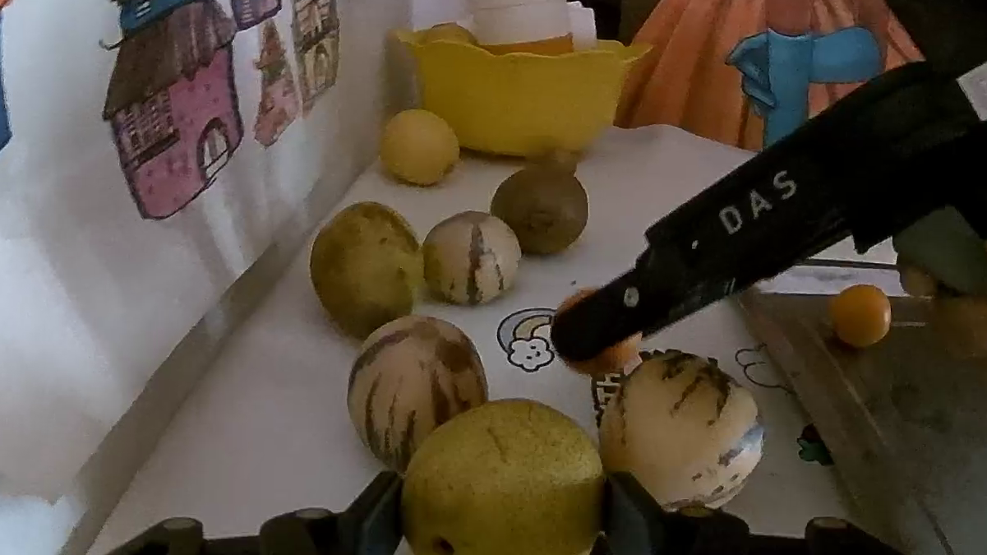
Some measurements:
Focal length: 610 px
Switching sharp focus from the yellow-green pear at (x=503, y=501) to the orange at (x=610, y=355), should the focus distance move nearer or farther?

Farther.

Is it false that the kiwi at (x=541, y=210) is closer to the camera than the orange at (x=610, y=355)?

Yes.

